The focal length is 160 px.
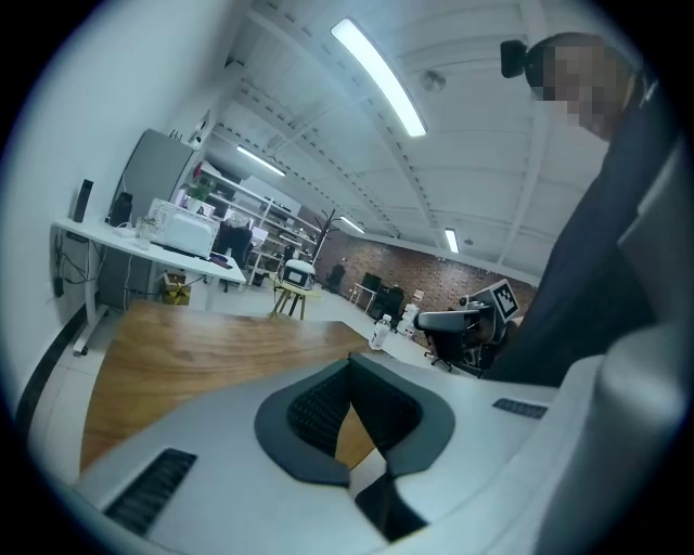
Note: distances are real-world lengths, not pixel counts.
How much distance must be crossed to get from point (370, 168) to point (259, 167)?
10.462 feet

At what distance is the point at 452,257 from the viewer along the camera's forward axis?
4.249 metres

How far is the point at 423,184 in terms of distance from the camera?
2.501 meters

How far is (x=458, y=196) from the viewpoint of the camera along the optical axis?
233.7cm

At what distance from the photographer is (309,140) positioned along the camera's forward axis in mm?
2393

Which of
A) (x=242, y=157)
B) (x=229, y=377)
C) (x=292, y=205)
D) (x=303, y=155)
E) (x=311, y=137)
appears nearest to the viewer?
(x=229, y=377)

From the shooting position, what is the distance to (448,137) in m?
1.390

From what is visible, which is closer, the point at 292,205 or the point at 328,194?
the point at 328,194

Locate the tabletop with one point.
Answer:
[196, 348]

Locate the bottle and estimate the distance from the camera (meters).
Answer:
(380, 331), 0.784 meters

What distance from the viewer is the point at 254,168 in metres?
3.667

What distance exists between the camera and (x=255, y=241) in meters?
3.022

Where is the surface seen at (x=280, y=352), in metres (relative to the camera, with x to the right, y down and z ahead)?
(-0.219, 0.251, 0.476)

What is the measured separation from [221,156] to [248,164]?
75.0cm

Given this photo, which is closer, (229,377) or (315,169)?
(229,377)

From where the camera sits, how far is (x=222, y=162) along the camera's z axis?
328.6 centimetres

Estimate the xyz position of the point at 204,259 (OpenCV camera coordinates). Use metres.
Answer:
(-0.951, -0.101, 0.875)

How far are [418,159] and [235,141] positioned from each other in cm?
388.0

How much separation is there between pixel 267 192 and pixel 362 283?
14.195 feet
